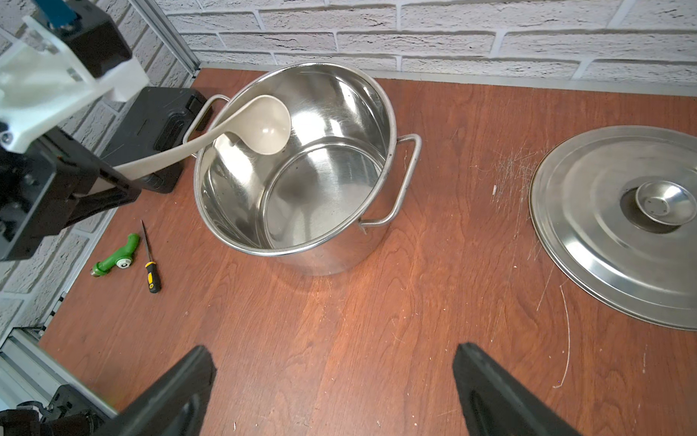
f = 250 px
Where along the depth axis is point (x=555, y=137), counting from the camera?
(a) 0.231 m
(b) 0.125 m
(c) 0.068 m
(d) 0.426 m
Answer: d
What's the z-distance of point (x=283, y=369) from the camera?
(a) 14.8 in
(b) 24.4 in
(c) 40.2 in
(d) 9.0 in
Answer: a
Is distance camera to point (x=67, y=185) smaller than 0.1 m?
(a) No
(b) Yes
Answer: a
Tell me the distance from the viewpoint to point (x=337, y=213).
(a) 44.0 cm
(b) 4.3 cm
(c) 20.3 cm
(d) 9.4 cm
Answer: a
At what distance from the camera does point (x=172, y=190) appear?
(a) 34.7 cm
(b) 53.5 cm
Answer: b
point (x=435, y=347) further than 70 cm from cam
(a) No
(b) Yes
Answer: a
